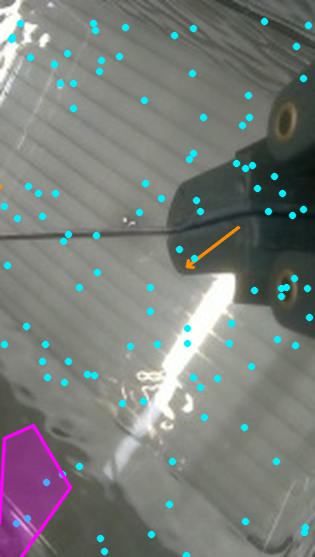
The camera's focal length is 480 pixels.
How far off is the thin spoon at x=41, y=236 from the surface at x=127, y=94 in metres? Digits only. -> 0.076
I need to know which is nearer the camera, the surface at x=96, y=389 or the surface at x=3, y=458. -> surface at x=3, y=458
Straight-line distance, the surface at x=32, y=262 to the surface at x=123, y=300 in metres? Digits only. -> 0.053
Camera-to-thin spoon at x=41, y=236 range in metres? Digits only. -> 0.229
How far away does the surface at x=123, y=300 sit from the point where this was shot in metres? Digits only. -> 0.213
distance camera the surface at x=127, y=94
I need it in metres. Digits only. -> 0.212
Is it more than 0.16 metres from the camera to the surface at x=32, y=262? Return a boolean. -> True
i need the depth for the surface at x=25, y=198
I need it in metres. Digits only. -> 0.236
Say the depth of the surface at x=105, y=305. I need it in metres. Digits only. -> 0.217
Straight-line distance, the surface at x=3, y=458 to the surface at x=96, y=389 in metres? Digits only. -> 0.057
